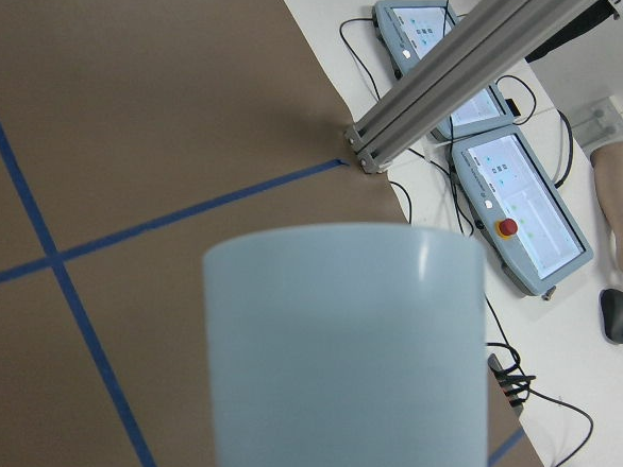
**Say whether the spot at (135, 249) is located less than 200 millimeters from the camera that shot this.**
No.

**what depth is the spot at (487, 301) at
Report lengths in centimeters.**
Roughly 78.9 centimeters.

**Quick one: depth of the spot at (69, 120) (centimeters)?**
Roughly 47.7 centimeters.

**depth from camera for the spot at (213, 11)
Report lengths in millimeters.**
Roughly 617 millimeters.

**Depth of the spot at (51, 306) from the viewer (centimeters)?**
Roughly 41.0 centimeters.

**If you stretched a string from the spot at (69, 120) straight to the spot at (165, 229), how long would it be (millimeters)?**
Roughly 141 millimeters.

